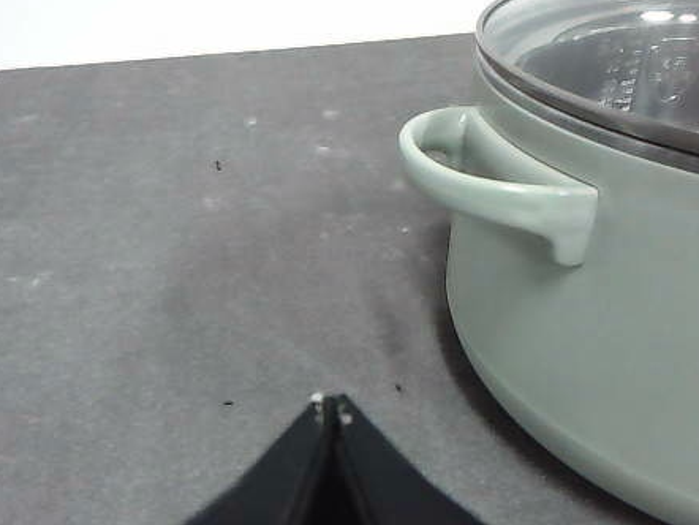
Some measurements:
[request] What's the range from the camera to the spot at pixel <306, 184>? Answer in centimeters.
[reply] Depth: 48.1 centimeters.
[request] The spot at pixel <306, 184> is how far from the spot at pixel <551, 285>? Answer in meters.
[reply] Straight line: 0.282 meters.
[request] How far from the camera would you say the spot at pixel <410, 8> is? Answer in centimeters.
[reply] 76.3 centimeters or so.
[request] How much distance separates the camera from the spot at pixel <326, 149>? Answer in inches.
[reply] Somewhere near 20.8 inches.
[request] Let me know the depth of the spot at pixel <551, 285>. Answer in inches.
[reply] I'd estimate 8.7 inches.
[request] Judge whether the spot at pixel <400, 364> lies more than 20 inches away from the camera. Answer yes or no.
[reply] No.
